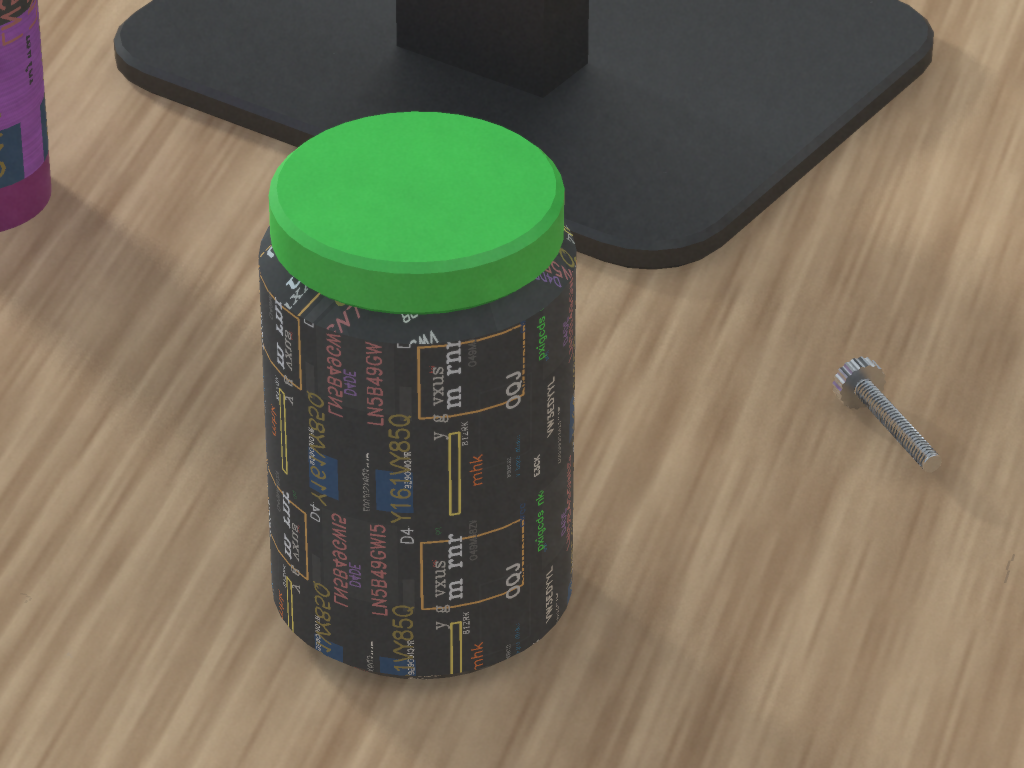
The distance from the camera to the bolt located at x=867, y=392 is 113 centimeters.
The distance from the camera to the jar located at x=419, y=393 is 99 centimeters.
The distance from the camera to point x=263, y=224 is 122 centimeters.
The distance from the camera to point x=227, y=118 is 126 centimeters.
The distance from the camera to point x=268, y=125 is 125 centimeters.
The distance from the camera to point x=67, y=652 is 106 centimeters.
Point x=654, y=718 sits 103 centimeters from the camera.
